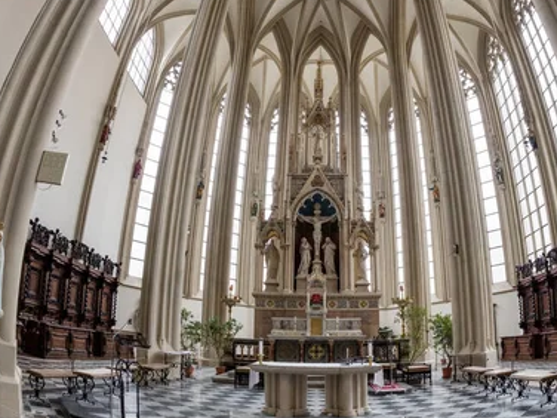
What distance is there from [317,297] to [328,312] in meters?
1.57

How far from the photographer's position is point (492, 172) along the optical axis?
2444 cm

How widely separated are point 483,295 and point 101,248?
1546 cm

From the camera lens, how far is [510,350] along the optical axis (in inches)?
764

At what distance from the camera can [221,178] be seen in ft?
74.5

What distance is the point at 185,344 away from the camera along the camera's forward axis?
22.0 m

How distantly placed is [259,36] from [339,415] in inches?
816

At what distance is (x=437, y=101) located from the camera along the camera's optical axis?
55.9 feet

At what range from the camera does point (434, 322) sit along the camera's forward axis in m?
17.3

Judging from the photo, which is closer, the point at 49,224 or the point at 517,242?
the point at 49,224

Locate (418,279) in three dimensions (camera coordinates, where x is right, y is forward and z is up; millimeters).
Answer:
(5880, 21092, -2943)

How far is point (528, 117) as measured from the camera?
1999 centimetres

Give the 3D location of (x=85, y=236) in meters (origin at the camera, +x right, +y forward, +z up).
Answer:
(-7.45, 21.14, -1.02)

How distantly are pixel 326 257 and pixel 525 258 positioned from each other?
29.8 ft

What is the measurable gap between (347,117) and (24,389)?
21.3 m

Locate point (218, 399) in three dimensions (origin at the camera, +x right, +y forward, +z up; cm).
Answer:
(-116, 1071, -380)

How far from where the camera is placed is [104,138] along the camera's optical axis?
21.2 m

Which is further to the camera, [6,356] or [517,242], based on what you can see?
[517,242]

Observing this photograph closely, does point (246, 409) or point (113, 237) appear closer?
point (246, 409)

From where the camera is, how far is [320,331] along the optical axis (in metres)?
16.8

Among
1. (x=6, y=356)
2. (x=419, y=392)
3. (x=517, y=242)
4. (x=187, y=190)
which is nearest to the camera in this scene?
(x=6, y=356)

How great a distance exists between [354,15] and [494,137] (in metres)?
10.3

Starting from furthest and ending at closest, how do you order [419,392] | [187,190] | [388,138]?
[388,138] > [187,190] > [419,392]
